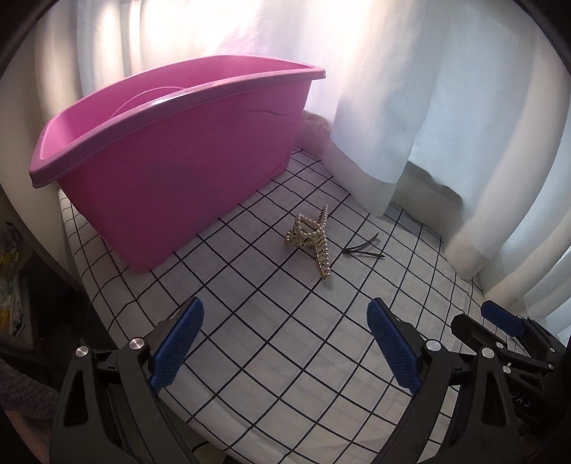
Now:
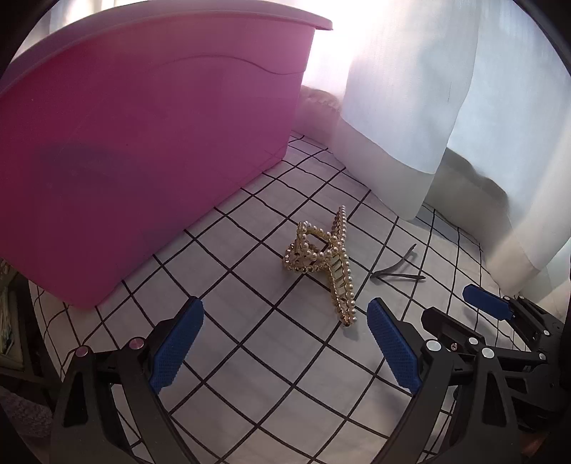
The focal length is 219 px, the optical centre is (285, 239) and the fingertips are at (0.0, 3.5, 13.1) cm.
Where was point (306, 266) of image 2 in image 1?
[300, 242]
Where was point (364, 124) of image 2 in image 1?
[345, 146]
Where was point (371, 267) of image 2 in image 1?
[344, 246]
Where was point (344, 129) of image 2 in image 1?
[332, 147]
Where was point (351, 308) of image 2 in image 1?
[327, 267]
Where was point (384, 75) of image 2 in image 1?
[359, 113]
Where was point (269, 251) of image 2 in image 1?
[276, 233]
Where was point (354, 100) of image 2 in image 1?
[339, 127]
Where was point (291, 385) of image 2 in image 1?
[289, 315]
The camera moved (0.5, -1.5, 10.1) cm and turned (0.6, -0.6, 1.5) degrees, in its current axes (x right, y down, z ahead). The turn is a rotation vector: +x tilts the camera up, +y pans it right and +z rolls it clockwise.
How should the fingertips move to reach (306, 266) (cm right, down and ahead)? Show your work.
Match in image 1: (300, 242)
Lens distortion: small
Without the rotation = (300, 242) rotated by (-0.6, 0.6, -1.5) degrees = (302, 244)
Shift in y = 244 - 266 = -22 px
Pixels from centre = 244 - 239 = 5 px
Depth = (focal length × move down - pixels from centre × move ahead) / shift = (219 × (-1.5) - 5 × 10.1) / (-22) = (-328.5 - 50.5) / (-22) = -379 / (-22) = 17.2 cm
Right of the camera = (x - centre x) × depth / focal length = (306 - 285) × 17.2 / 219 = 1.6 cm
Down from the camera = (y - centre y) × depth / focal length = (266 - 239) × 17.2 / 219 = 2.1 cm
From the fingertips = (right, down, depth) - fingertips = (1.6, 2.1, 17.2) - (0.0, 3.5, 13.1) = (1.6, -1.4, 4.1) cm
Between the fingers? no
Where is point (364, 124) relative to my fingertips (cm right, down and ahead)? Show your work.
Match in image 1: (345, 146)
Lens distortion: too large to triangulate
Depth by eye ≈ 21.0 cm
Right of the camera ≈ 8.8 cm
Down from the camera ≈ -12.9 cm
From the fingertips = (right, down, depth) - fingertips = (8.8, -12.9, 21.0) - (0.0, 3.5, 13.1) = (8.8, -16.4, 7.9) cm
Between the fingers? no
